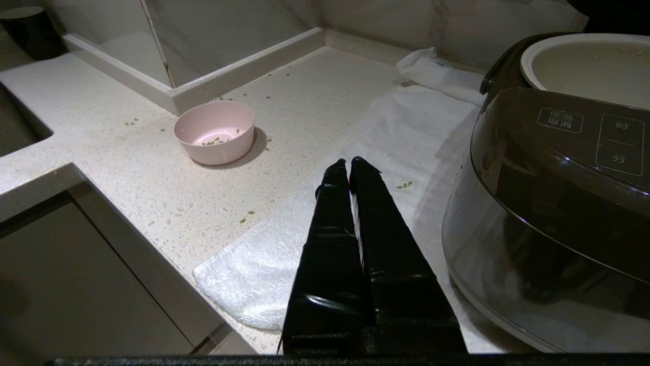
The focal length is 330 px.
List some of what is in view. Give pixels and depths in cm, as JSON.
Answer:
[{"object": "pot", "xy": [584, 66], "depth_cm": 35.7}, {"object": "rice cooker", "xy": [548, 203], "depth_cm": 17.6}]

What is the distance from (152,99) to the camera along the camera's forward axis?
615mm

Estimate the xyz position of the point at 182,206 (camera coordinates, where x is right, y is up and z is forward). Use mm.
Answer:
(-188, -25, 425)

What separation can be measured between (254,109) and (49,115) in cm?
37.8

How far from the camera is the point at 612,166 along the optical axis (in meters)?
0.160

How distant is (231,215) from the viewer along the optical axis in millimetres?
412

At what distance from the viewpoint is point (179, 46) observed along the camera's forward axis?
543mm

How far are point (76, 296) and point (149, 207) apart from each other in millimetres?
357

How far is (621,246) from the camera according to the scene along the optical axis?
0.160 meters

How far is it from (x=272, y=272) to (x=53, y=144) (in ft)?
1.521

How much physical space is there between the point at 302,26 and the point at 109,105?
43.9cm

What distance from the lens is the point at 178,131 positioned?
18.98 inches

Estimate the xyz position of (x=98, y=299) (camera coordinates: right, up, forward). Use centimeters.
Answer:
(-46.2, -22.8, 65.6)

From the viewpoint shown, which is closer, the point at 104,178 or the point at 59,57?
the point at 104,178

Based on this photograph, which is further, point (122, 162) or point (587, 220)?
point (122, 162)

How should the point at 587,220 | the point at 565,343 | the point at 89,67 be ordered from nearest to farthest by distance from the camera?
the point at 587,220
the point at 565,343
the point at 89,67

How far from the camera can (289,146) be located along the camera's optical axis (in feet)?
1.675

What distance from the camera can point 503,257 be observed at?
0.217m
